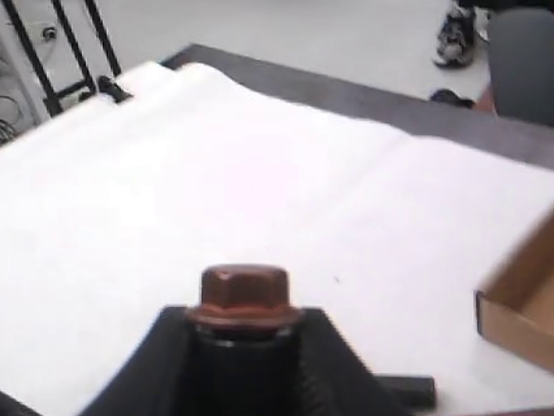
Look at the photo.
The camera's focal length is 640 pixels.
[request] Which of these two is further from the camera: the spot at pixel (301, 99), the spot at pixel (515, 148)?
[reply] The spot at pixel (301, 99)
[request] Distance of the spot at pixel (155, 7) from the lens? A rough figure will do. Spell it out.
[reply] Three hundred seven centimetres
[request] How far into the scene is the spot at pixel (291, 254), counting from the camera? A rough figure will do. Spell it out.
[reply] Fifty centimetres
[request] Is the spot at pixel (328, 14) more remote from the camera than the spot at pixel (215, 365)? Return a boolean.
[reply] True
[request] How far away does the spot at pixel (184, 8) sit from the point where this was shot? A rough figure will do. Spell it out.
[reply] Two hundred ninety-seven centimetres
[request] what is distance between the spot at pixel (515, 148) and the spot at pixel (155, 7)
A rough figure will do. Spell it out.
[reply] Two hundred eighty-one centimetres
